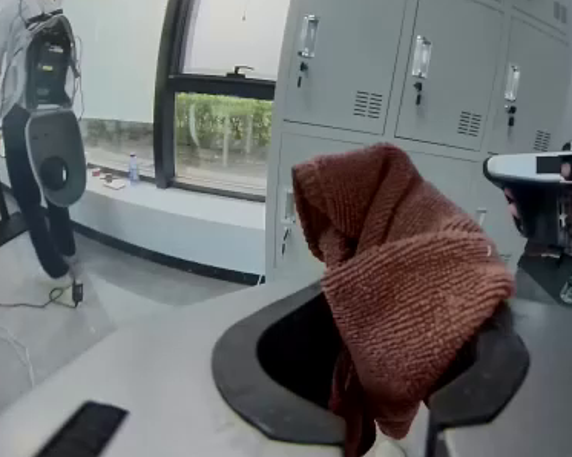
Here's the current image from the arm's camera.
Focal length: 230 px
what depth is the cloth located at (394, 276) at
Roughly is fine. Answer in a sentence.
The camera is separated from the cloth located at (394, 276) by 0.07m.

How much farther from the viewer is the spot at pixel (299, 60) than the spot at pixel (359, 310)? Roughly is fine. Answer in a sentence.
Behind the spot at pixel (359, 310), at a greater camera distance, sits the spot at pixel (299, 60), by 0.38m.

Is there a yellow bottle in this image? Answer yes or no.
No.

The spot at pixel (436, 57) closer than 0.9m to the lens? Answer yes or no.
Yes.

